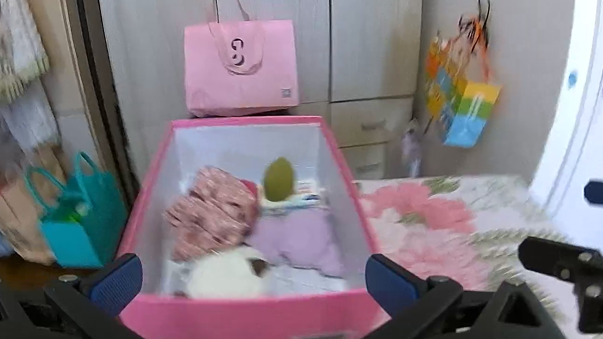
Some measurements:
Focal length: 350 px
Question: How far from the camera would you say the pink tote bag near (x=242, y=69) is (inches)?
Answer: Approx. 36.9 inches.

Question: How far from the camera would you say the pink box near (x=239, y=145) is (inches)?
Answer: Approx. 18.6 inches.

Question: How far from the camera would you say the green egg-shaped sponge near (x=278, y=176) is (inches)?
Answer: Approx. 15.9 inches.

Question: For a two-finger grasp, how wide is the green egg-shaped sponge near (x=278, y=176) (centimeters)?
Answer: Approx. 3.6 centimeters.

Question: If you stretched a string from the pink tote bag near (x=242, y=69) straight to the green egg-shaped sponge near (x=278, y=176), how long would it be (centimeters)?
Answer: Approx. 61.3 centimeters.

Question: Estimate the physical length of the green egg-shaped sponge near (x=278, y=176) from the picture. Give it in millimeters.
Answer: Approx. 52 millimeters.

